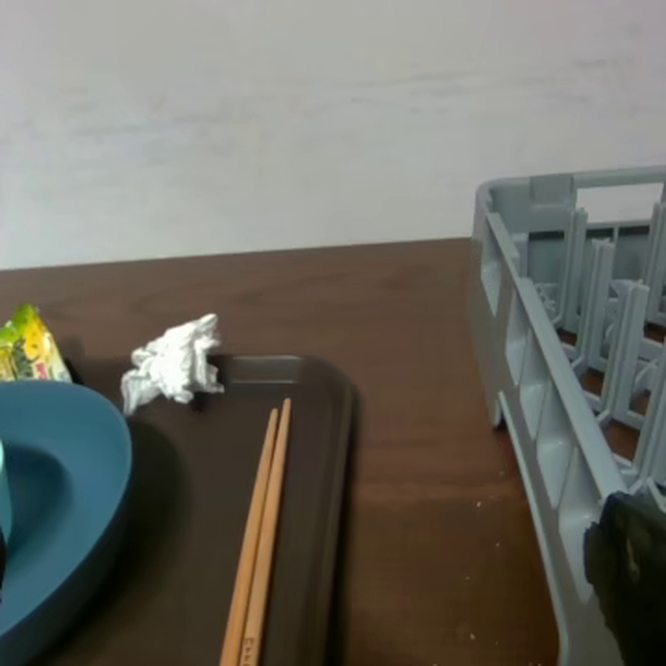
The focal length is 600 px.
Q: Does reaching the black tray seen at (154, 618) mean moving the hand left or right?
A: left
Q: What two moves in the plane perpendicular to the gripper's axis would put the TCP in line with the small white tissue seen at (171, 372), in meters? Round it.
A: left 0.08, then down 0.12
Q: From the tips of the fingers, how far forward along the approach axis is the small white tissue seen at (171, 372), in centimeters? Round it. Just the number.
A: 28
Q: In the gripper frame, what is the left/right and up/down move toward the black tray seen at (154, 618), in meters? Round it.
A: left 0.06, then down 0.16
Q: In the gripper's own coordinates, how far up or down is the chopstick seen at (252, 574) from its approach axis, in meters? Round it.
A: down 0.15
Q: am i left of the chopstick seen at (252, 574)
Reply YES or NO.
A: NO.
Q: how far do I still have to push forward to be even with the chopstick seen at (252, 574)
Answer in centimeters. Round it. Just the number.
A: 14
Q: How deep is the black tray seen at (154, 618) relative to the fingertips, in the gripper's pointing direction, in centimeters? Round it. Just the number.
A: 12
